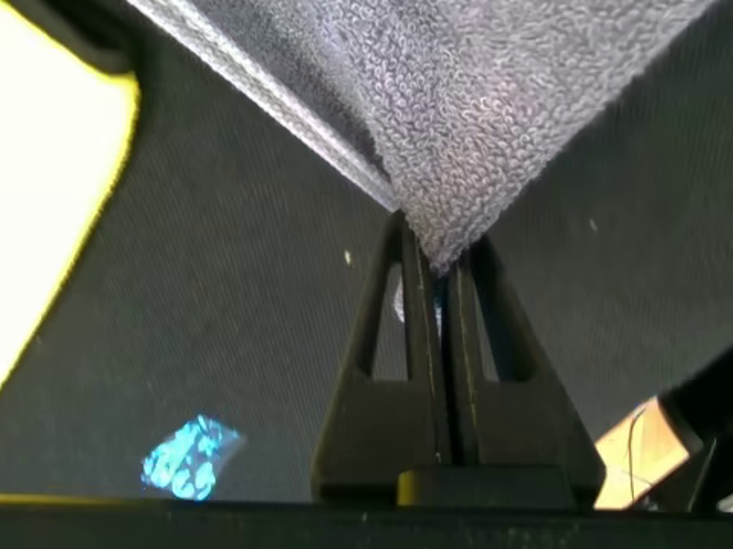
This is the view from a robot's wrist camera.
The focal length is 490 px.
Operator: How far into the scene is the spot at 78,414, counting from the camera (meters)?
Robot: Roughly 0.209 metres.
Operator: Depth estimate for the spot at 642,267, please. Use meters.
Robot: Roughly 0.157 metres.
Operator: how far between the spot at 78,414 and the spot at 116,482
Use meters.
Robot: Roughly 0.044 metres.
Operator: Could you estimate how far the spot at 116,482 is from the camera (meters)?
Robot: Roughly 0.231 metres.
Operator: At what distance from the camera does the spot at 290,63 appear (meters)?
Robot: Roughly 0.133 metres.
